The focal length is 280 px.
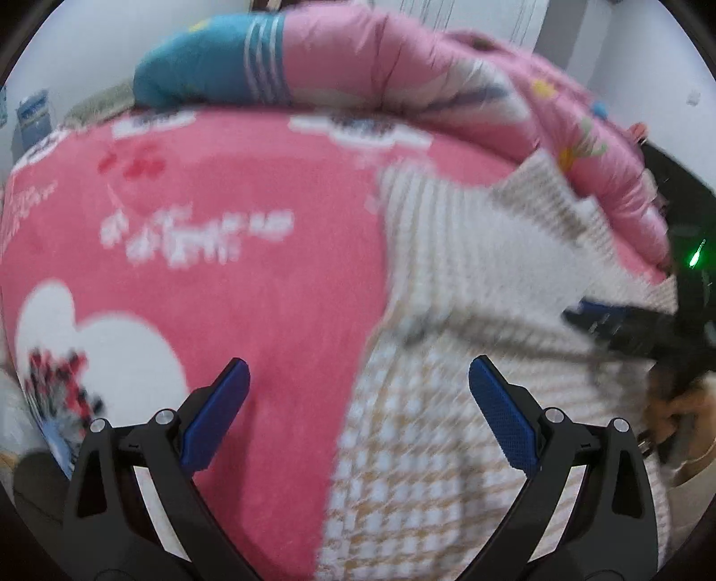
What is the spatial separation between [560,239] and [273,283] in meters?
0.35

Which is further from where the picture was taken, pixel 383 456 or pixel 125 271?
pixel 125 271

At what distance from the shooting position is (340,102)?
0.49 m

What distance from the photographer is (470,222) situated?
0.24m

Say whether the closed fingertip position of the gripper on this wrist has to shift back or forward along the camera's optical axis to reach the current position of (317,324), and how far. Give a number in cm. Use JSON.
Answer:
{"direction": "forward", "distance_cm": 2.5}

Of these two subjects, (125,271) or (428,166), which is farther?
(428,166)

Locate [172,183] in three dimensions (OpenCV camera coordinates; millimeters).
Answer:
(-197, -107, 226)

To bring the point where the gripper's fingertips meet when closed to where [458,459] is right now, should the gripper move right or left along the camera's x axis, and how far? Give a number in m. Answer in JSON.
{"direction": "right", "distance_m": 0.050}

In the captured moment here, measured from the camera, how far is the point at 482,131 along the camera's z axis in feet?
1.60

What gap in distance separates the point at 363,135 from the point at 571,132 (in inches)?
18.53

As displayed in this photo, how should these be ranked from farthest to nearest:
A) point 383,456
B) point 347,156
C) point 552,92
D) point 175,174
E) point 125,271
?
point 552,92, point 347,156, point 175,174, point 125,271, point 383,456

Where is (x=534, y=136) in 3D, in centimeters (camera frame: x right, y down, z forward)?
(37.9, -32.0, 44.3)

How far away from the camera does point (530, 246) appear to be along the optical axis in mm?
243

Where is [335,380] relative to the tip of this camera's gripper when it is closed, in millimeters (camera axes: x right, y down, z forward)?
(-12, 14, 5)

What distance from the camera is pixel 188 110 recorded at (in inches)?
16.75

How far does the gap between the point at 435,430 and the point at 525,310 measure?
10.8 cm

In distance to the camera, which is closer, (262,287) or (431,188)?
(262,287)

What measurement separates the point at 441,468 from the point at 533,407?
0.06 metres

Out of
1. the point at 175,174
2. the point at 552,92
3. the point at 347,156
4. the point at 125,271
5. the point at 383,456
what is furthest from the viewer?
the point at 552,92

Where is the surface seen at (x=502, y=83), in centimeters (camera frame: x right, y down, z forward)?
(30.3, -42.7, 40.8)

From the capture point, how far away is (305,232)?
206 mm

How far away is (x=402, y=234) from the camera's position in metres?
0.21

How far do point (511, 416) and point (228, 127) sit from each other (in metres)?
0.50

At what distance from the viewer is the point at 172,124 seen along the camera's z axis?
0.36m

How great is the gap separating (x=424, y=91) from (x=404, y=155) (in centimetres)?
22.1

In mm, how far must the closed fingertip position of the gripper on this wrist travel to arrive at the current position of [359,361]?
16

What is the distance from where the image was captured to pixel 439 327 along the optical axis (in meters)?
0.16
